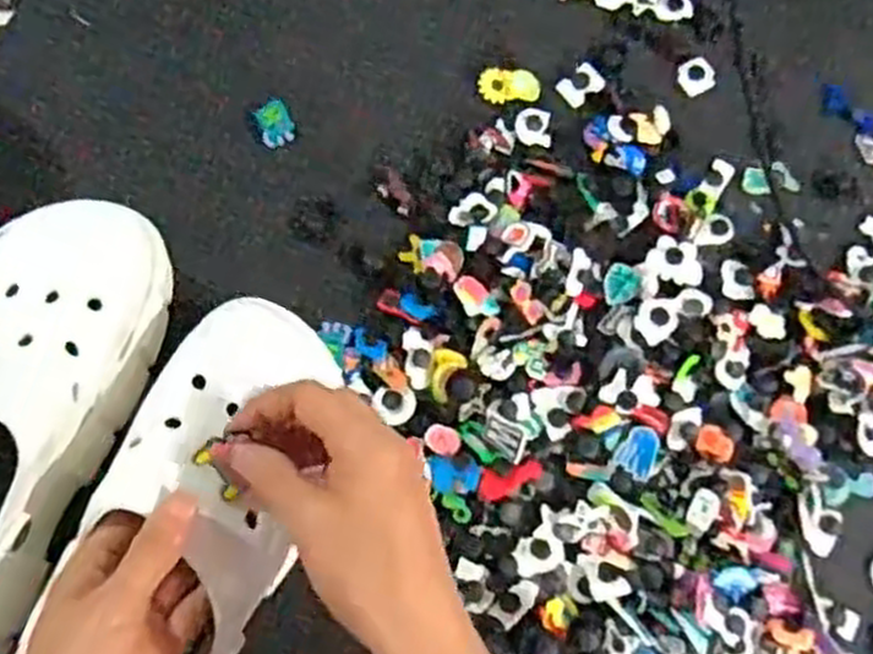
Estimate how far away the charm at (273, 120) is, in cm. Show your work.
Opposite edges: (265, 101), (285, 146)
Physical size: about 3.2 cm
Size in pixels = sqrt((285 - 265)^2 + (146 - 101)^2) = 49 px
Focal length: about 890 px
Depth = focal length * physical size / size in pixels = 890 * 3.2 / 49 = 58.1 cm
